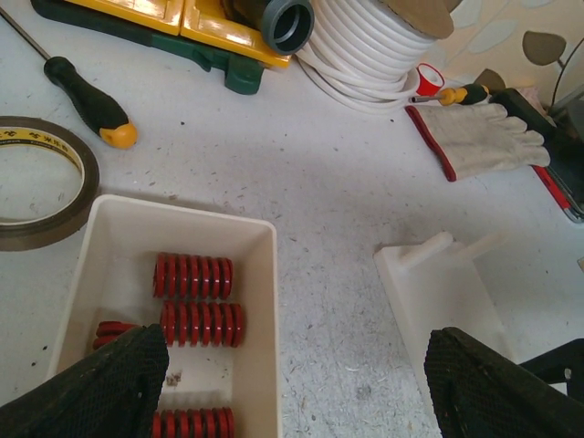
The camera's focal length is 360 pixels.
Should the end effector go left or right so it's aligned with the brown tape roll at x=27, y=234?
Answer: left
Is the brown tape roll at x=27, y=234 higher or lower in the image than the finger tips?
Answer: higher
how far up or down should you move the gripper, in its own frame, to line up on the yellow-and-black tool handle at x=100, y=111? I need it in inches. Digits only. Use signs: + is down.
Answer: -1.2
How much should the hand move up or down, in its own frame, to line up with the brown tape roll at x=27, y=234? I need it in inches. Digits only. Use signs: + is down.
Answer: +1.2
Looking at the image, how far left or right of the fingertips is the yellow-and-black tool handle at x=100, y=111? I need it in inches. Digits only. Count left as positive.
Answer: +6.3
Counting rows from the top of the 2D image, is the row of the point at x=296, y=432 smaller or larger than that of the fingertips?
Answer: larger
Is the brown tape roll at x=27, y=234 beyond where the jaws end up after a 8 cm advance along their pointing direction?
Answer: yes
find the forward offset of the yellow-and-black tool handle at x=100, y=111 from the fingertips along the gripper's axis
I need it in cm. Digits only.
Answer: 21.6
